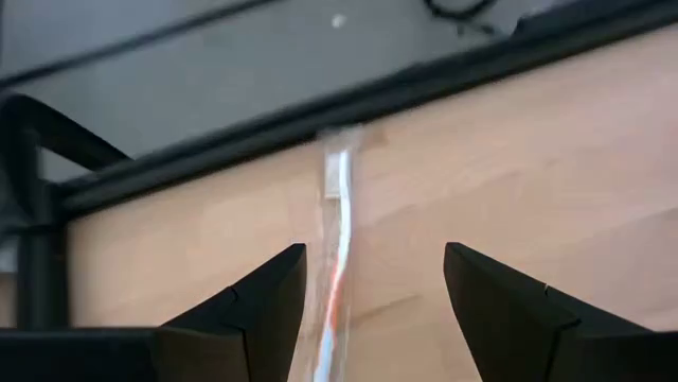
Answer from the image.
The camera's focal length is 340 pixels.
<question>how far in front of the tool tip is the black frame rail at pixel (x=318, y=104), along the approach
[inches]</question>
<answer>Around 6.1 in to go.</answer>
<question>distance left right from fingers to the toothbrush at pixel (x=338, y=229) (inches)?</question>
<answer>My estimate is 0.5 in left.</answer>
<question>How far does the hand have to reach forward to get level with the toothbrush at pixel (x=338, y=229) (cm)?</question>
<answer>The toothbrush at pixel (x=338, y=229) is 10.0 cm ahead.</answer>
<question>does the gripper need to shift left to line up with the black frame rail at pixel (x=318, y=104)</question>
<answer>Yes.</answer>
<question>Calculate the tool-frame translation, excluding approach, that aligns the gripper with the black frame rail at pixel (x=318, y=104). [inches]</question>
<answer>Move 1.1 in left and 1.3 in up.</answer>
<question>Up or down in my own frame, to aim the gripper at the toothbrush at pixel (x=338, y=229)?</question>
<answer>Shift down.</answer>
